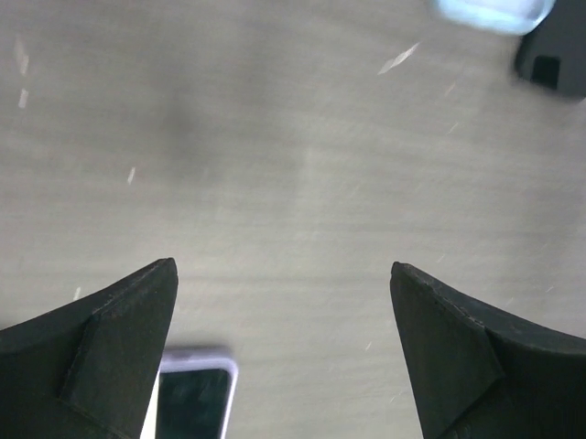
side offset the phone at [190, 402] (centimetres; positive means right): -6.1
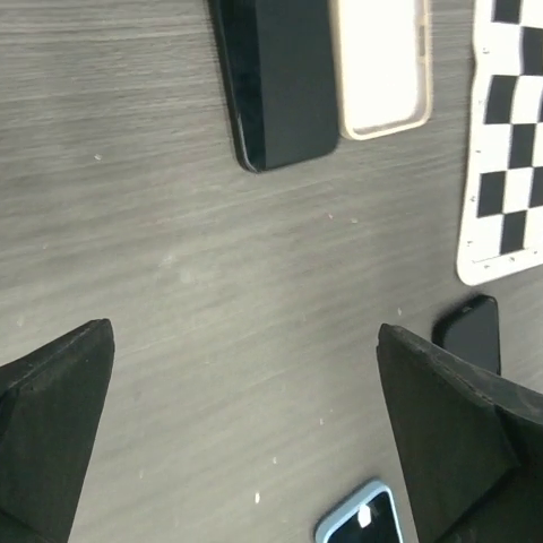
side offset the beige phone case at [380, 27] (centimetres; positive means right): 8.5
